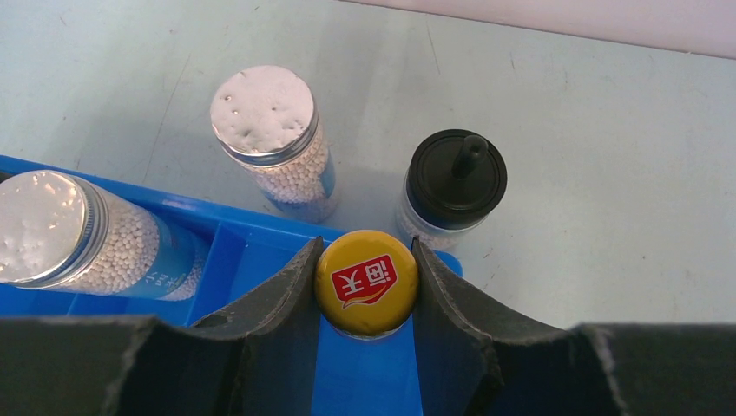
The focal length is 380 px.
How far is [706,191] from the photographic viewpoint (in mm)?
346

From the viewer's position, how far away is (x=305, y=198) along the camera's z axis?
0.27m

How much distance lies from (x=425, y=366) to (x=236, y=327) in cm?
5.8

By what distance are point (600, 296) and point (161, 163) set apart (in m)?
0.41

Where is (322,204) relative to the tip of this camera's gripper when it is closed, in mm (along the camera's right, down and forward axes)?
(-37, -20, 151)

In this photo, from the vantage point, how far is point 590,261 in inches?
12.88

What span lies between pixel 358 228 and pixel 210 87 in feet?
0.69

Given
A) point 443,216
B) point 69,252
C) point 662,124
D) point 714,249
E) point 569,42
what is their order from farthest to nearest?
point 569,42, point 662,124, point 714,249, point 443,216, point 69,252

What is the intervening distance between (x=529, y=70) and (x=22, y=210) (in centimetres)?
41.2

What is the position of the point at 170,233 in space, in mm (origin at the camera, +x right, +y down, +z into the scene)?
(-137, 17, 253)

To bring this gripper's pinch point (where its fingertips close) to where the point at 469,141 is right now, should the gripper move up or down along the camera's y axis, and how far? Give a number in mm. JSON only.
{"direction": "up", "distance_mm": 52}

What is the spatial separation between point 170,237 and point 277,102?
125 mm

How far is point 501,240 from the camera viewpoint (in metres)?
0.33

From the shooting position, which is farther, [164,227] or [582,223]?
[582,223]

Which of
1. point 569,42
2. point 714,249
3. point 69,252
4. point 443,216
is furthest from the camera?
point 569,42

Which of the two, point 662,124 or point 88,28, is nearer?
point 662,124

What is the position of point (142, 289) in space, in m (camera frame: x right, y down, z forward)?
(-0.148, 0.053, 0.241)

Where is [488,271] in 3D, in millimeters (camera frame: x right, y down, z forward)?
(102, 55, 325)

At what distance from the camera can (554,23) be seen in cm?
38.8

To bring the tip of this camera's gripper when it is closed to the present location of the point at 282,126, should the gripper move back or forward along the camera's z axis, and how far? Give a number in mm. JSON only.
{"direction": "forward", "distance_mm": 48}

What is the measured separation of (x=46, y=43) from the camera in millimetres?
389

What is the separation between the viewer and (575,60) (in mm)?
384

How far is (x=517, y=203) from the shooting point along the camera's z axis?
34.2cm

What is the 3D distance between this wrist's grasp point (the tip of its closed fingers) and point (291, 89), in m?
0.11

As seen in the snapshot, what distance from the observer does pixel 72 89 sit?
1.225 ft

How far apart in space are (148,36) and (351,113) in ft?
0.77

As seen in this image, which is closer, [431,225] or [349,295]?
[349,295]
